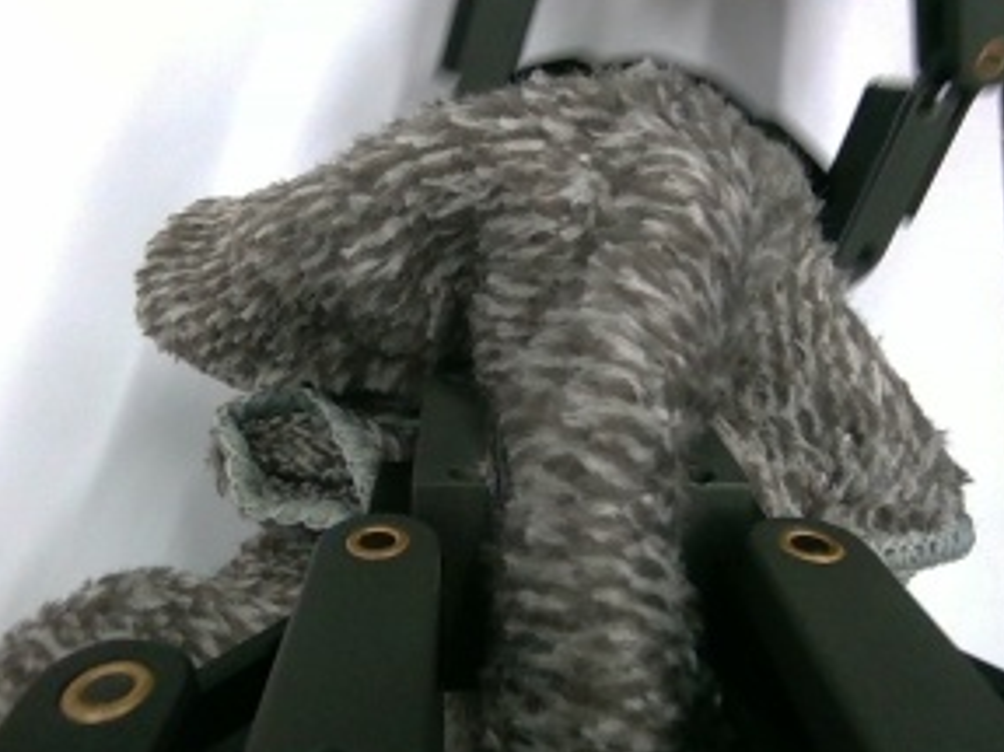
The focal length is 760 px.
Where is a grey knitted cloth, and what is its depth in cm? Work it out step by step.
Pixel: (564, 222)
Opposite edges: (404, 121), (710, 699)
Span in the image = √((710 - 404)² + (699 - 121)²) = 654 px
Physical span ≈ 6.9 cm
Distance = focal length · physical span / span in the image = 760 · 6.9 / 654 = 8.0 cm
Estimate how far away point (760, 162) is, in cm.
8.5
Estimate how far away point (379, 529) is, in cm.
7.3
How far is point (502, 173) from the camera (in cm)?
8.3
